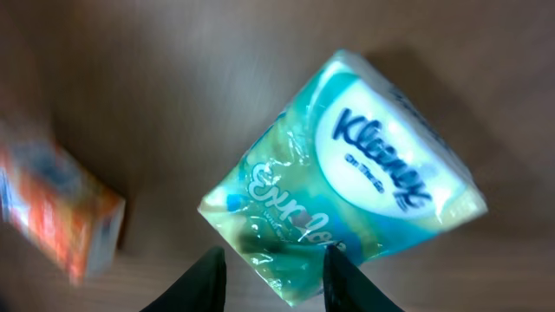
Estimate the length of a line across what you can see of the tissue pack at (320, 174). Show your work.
Actual size ≈ 4.9 cm
Endpoints: (273, 124), (395, 252)
Size in the image = √((395 - 273)² + (252 - 124)²) = 177 px
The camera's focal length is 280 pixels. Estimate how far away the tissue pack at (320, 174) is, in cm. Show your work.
Distance from the camera = focal length × actual size / size in the image = 280 × 4.9 / 177 = 7.8 cm
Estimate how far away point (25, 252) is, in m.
0.252
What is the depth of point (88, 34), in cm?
14.0
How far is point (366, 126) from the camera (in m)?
0.069
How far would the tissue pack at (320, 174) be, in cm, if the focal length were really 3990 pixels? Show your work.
Distance from the camera = focal length × actual size / size in the image = 3990 × 4.9 / 177 = 110.5 cm
